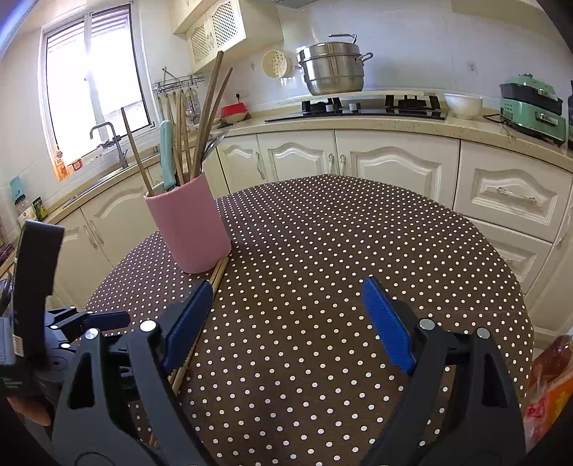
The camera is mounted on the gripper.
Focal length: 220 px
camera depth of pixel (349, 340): 150 mm.
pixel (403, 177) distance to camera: 590 mm.
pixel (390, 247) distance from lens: 230 mm.
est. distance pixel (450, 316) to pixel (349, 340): 92 mm.
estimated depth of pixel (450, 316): 137 mm.
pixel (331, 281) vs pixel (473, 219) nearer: Pixel (331, 281).
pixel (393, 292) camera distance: 178 mm.
